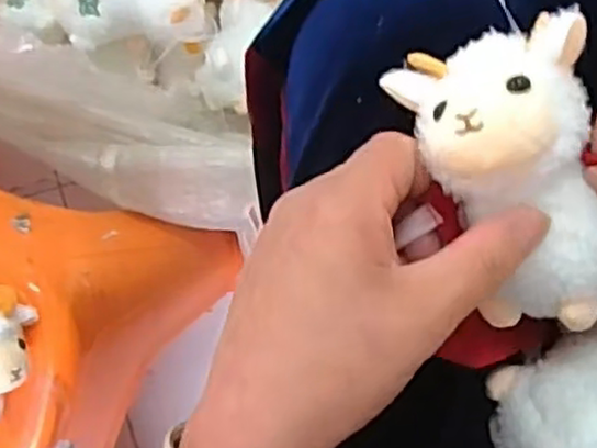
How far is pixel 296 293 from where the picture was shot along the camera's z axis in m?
0.262

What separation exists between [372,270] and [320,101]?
109 mm

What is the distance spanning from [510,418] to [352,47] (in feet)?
0.561

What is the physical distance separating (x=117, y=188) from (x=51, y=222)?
0.086 metres

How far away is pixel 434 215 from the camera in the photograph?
0.306m

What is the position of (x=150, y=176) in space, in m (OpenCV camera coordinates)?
(-0.120, -0.038, 0.650)

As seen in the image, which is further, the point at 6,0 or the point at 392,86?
the point at 6,0

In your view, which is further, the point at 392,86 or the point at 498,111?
the point at 392,86

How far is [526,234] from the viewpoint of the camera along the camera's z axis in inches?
11.03

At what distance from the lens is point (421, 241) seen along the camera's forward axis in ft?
1.014

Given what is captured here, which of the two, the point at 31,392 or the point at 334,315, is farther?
the point at 31,392

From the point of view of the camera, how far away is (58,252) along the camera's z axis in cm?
53.4

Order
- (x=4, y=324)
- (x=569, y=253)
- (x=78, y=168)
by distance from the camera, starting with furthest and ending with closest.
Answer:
(x=78, y=168)
(x=4, y=324)
(x=569, y=253)

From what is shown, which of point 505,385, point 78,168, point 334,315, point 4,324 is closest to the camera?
point 334,315

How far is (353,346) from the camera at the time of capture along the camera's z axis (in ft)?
0.838

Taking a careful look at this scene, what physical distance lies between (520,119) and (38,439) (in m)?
0.384

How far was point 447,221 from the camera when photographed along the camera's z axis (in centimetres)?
30.5

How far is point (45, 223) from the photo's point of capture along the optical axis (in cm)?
58.0

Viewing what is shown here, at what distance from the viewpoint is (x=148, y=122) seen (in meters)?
0.654

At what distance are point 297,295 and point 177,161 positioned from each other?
0.392 metres

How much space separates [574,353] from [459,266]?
95mm

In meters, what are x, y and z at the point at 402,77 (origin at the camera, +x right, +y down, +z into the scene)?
(0.039, -0.054, 0.297)

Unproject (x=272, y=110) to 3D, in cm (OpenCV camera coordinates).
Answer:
(-1.2, -5.4, 38.0)
